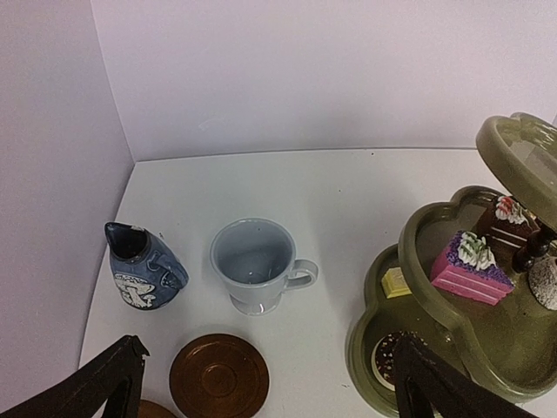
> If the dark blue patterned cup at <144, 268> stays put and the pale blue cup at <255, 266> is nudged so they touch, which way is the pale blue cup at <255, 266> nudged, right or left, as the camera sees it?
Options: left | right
left
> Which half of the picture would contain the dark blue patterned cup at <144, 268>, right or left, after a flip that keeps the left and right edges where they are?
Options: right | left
left
